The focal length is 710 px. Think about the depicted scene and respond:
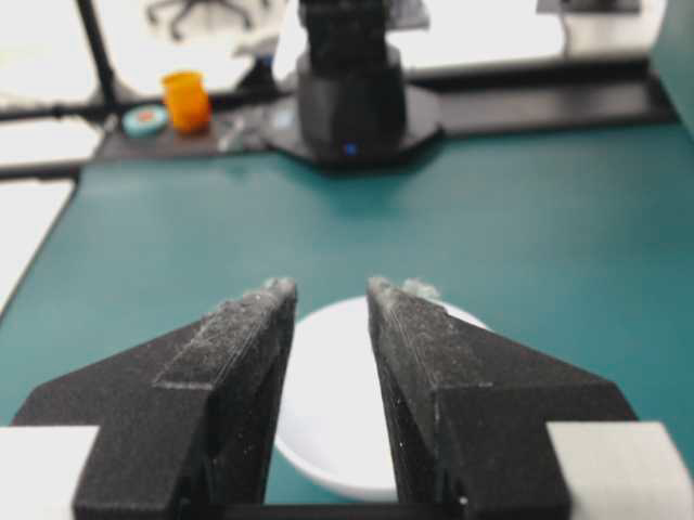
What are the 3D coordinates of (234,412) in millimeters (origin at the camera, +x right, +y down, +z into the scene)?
(-15, 20, 98)

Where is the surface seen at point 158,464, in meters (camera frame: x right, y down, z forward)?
(-0.020, 0.021, 0.076)

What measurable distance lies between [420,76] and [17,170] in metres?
0.567

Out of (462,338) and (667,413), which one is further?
(667,413)

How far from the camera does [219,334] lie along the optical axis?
0.112m

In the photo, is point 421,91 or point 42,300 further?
point 421,91

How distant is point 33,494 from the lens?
0.249ft

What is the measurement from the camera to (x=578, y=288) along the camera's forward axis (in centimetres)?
59.1

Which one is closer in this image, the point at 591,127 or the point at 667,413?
the point at 667,413

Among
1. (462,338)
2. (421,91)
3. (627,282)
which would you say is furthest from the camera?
(421,91)

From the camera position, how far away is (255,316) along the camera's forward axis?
0.407 feet

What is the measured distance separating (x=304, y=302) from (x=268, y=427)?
48.4cm

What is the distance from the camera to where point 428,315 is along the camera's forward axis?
0.124m

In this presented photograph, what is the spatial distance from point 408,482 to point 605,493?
51 millimetres

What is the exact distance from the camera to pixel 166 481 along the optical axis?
0.075 m

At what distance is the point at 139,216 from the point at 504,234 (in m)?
0.393

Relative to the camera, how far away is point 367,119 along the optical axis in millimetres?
856

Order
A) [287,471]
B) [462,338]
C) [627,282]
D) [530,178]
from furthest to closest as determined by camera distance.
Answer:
1. [530,178]
2. [627,282]
3. [287,471]
4. [462,338]

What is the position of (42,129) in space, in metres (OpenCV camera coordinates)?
(-0.452, -0.212, 1.061)

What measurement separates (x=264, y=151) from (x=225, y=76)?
0.346 m

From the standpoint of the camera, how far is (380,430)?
1.501 feet

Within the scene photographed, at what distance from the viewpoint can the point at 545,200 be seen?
0.720 metres
